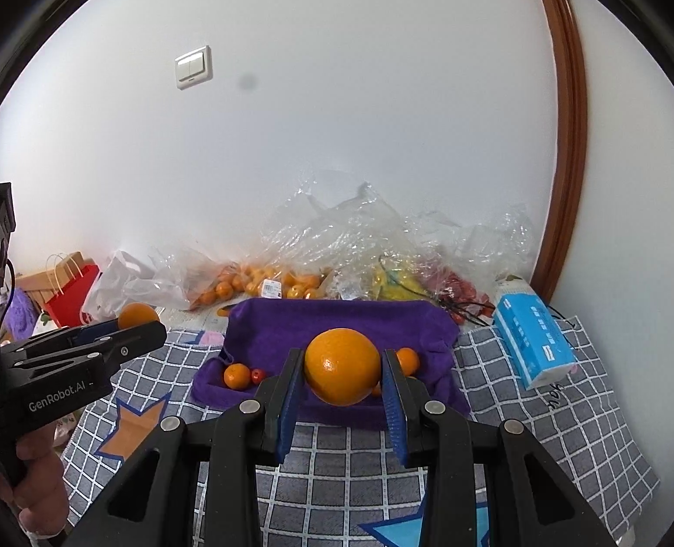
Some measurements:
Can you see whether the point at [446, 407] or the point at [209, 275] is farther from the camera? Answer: That's the point at [209, 275].
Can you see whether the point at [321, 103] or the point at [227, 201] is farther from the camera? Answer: That's the point at [227, 201].
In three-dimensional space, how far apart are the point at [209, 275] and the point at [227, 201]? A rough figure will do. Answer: Roughly 17 cm in a straight line.
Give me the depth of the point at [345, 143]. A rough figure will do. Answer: Approximately 47 cm.
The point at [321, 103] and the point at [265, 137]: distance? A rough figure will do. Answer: 13 cm or so.
